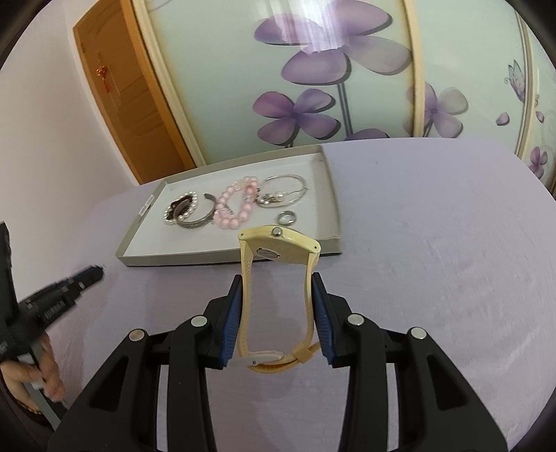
### Not the pixel distance, the real one: how far is point (135, 122) from point (109, 153)?
(1) 133.4 cm
(2) 76.3 cm
(3) 25.0 cm
(4) 43.7 cm
(4)

### Order point (427, 104) and point (135, 122) by distance to the camera: which is closest?
(1) point (135, 122)
(2) point (427, 104)
(2)

### Give the depth of point (406, 377) relative to the camera.
(1) 2.6 cm
(2) 5.1 cm
(2)

### How far is point (427, 104) away from point (173, 71)?
(1) 183.6 cm
(2) 89.9 cm
(3) 128.5 cm
(4) 262.3 cm
(2)

### Distance, point (348, 278) to point (406, 377)?
(1) 13.1 cm
(2) 7.4 cm
(1)

### Is point (109, 153) out past 50 cm from the camera?
(1) Yes
(2) No
(1)

